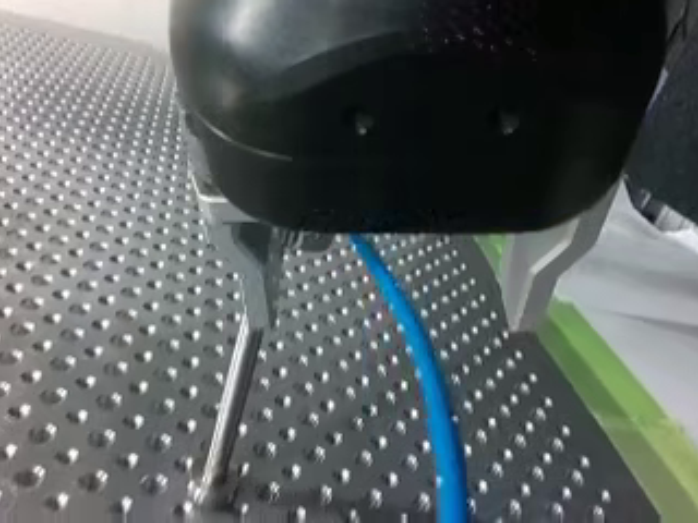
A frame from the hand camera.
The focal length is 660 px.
- The spot at pixel <158, 415> and the spot at pixel <686, 360>: which one is nearer to the camera?
- The spot at pixel <158, 415>
- The thin upright post at <232, 404> — depth? Give it in metres.
- 0.210 metres
- depth of the spot at pixel <476, 358>
Give it in metres.
- 0.360 metres
- How far does the camera sit from the spot at pixel <315, 500>? Give it in metres.
- 0.241 metres
- From the camera's point of view, how much farther is the spot at pixel <683, 195> than the spot at pixel <57, 301>? Give it in metres.
- 0.483 metres
- What's the depth of the spot at pixel <459, 310> in this frame? Give it in metres.
- 0.403 metres
- what's the real distance the thin upright post at <232, 404> to the spot at pixel <459, 310>
Give it in metres.
- 0.220 metres
- What distance separates the spot at pixel <476, 358> from the spot at pixel <158, 415>? Give it in metres.
- 0.177 metres
